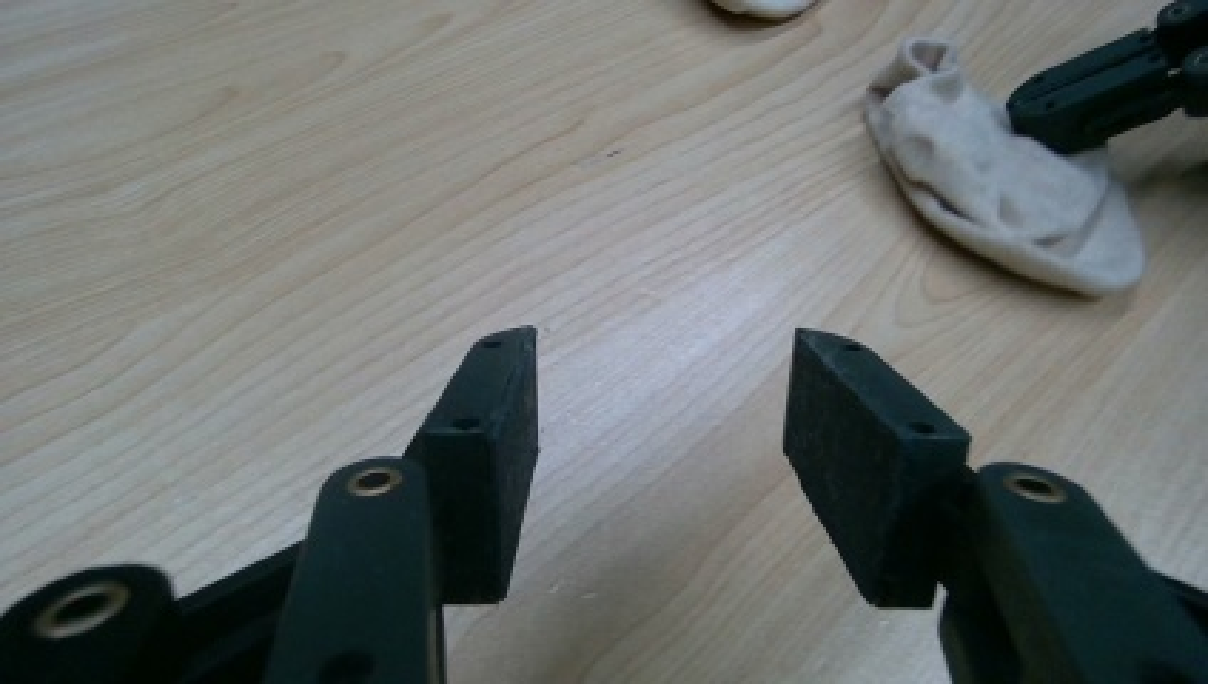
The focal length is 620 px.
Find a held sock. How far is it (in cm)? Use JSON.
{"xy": [981, 186], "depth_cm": 19.5}
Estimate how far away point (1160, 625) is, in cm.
4.9
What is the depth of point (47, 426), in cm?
14.9
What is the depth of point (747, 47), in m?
0.26
